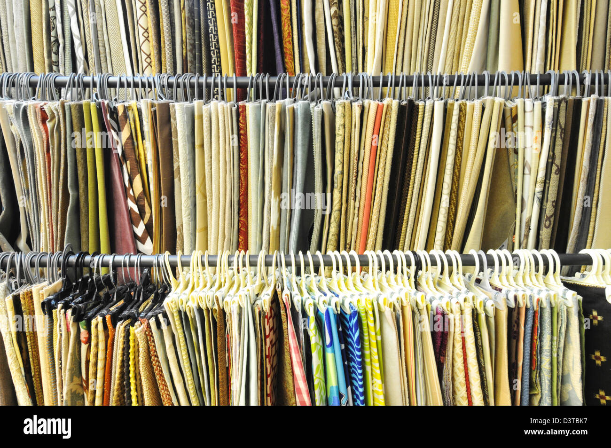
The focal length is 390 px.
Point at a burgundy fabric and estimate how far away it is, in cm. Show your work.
Location: (117, 198)
Opposite edges: (104, 101), (123, 253)
Size in the image = sqrt((123 - 104)**2 + (253 - 101)**2) = 153 px
Actual size ~ 45.3 cm
Depth = focal length * actual size / size in the image = 390 * 45.3 / 153 = 115.5 cm
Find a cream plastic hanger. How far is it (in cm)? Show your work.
Location: (269, 285)
Opposite edges: (265, 311), (276, 250)
Size in the image = sqrt((276 - 265)**2 + (311 - 250)**2) = 62 px
Actual size ~ 14.6 cm
Depth = focal length * actual size / size in the image = 390 * 14.6 / 62 = 91.8 cm
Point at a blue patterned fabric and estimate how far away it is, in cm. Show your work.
Location: (354, 353)
Opposite edges: (350, 304), (360, 404)
Size in the image = sqrt((360 - 350)**2 + (404 - 304)**2) = 100 px
Actual size ~ 22.8 cm
Depth = focal length * actual size / size in the image = 390 * 22.8 / 100 = 88.9 cm
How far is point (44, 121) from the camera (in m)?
1.09
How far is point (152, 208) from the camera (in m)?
1.13
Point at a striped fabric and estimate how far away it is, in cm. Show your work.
Location: (134, 187)
Opposite edges: (119, 105), (146, 253)
Size in the image = sqrt((146 - 119)**2 + (253 - 105)**2) = 150 px
Actual size ~ 44.1 cm
Depth = focal length * actual size / size in the image = 390 * 44.1 / 150 = 114.7 cm
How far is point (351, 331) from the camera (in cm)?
87.4
